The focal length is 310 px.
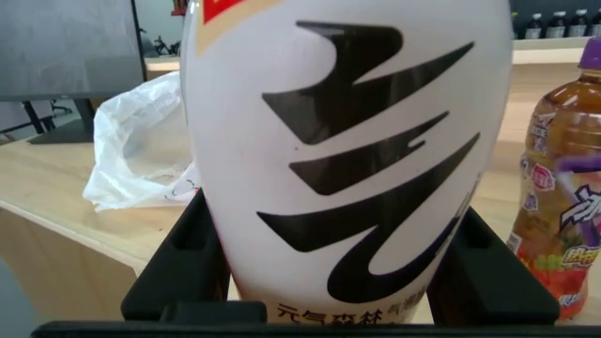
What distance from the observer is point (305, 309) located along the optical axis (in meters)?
0.080

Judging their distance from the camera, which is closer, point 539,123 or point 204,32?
point 204,32

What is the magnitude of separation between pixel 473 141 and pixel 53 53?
43.39 inches

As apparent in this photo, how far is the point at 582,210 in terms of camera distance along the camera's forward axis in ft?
0.698

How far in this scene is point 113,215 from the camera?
479 millimetres

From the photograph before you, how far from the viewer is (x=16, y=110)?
1.091 meters

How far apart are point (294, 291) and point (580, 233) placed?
248 millimetres

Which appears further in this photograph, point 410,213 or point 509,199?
point 509,199

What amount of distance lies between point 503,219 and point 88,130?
3.397 ft

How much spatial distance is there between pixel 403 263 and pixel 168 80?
63.7 cm

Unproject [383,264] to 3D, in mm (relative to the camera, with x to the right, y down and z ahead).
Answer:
(19, 22, 71)

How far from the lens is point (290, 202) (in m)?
0.063

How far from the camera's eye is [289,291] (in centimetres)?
7.8

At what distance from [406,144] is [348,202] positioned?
0.052 feet

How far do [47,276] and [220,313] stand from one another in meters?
1.256

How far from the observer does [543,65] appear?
485 millimetres

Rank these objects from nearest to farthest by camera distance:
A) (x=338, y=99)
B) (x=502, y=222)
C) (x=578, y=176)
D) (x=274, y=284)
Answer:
(x=338, y=99)
(x=274, y=284)
(x=578, y=176)
(x=502, y=222)

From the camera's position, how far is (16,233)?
0.906 metres

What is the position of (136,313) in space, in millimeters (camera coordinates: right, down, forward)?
(-34, 30, 63)

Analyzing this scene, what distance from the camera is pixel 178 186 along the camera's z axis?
458 millimetres

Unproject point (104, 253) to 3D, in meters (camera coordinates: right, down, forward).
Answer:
(-0.263, 0.112, 0.409)

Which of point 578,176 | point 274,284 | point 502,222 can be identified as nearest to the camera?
point 274,284
